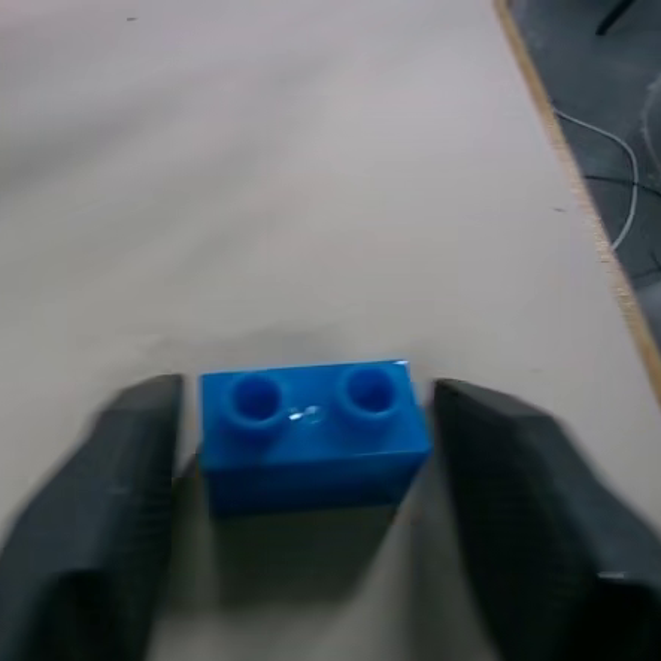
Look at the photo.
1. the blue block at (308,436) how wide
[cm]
2.3 cm
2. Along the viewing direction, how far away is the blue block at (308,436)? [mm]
85 mm
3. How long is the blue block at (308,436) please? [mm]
33 mm
